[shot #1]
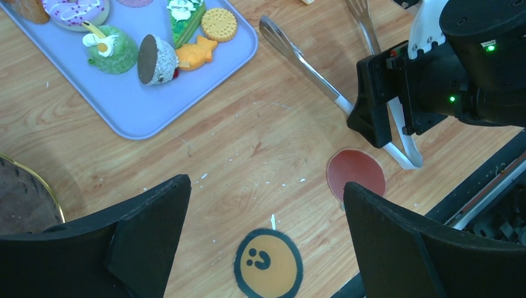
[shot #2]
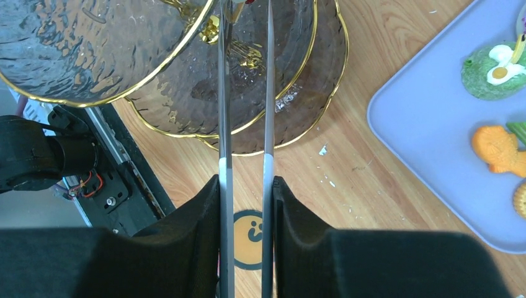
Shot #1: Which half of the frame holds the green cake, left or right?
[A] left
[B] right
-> A
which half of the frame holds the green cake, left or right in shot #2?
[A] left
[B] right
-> B
